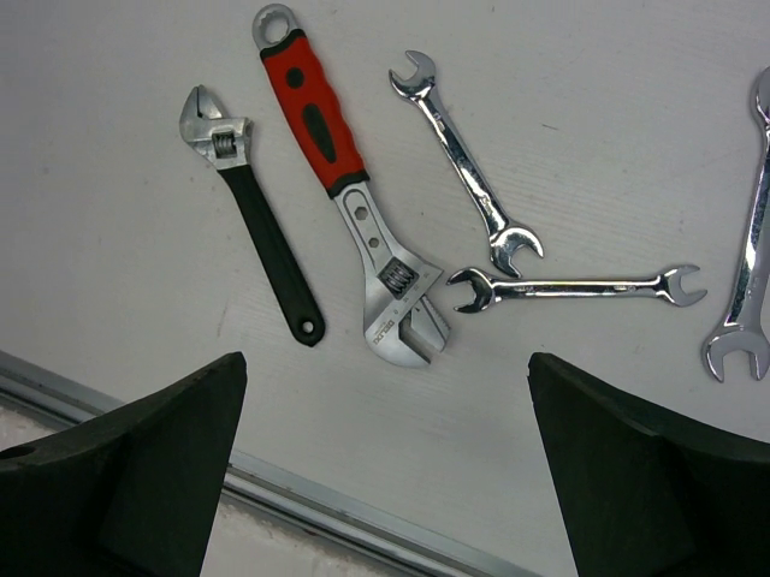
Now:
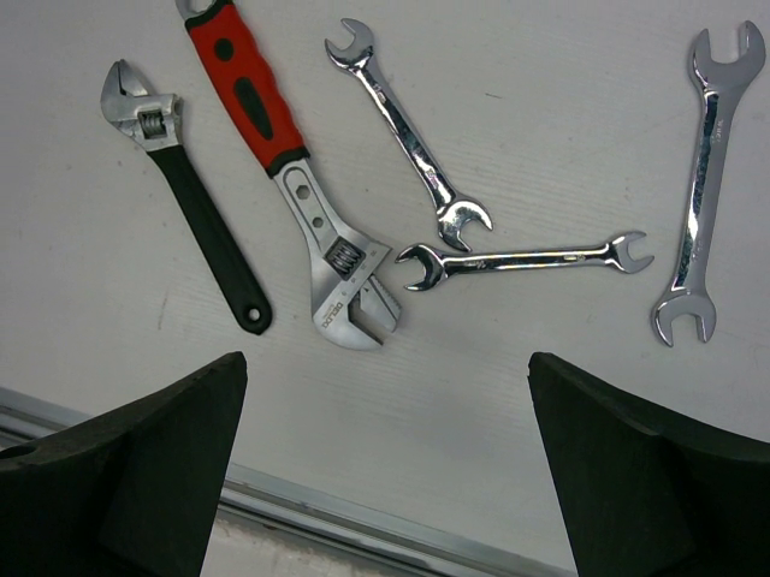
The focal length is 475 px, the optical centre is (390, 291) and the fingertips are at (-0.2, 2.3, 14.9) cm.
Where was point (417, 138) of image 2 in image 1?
[474, 165]
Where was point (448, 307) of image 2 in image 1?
[495, 330]
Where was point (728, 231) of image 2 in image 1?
out of view
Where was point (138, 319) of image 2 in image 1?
[200, 325]
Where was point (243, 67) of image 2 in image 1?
[311, 94]
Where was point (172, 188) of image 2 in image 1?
[238, 204]
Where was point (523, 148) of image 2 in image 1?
[578, 178]
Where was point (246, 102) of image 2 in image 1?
[312, 127]
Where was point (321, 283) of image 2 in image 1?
[374, 300]
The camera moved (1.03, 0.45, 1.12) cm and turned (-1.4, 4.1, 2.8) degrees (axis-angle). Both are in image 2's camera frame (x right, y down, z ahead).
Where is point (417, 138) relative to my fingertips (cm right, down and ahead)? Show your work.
Match in image 1: (474, 165)
Lens distortion: small
With the camera's turn undone = (474, 165) rotated by (1.4, -4.1, -2.8) degrees = (433, 151)
Disparity in x = 433 - 417 = 16 px
Pixels from centre = 433 - 390 = 43 px
Depth = (focal length * move right - pixels from centre * move ahead) / disparity = (475 * 1.03 - 43 * 1.12) / 16 = (489.25 - 48.16) / 16 = 441.09 / 16 = 27.6 cm
Right of the camera = (x - centre x) * depth / focal length = (417 - 390) * 27.6 / 475 = 1.6 cm
Down from the camera = (y - centre y) * depth / focal length = (138 - 291) * 27.6 / 475 = -8.9 cm
Offset = (right, down, depth) - fingertips = (1.6, -8.9, 27.6) - (-0.2, 2.3, 14.9) = (1.8, -11.2, 12.7) cm
Between the fingers? no
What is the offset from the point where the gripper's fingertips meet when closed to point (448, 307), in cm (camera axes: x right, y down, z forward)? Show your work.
Match in image 1: (495, 330)
Lens distortion: small, but the point shifts too little to triangulate reliably
Estimated depth: about 29.0 cm
Right of the camera = (x - centre x) * depth / focal length = (448 - 390) * 29.0 / 475 = 3.5 cm
Down from the camera = (y - centre y) * depth / focal length = (307 - 291) * 29.0 / 475 = 1.0 cm
Offset = (right, down, depth) - fingertips = (3.5, 1.0, 29.0) - (-0.2, 2.3, 14.9) = (3.7, -1.3, 14.1) cm
Between the fingers? no
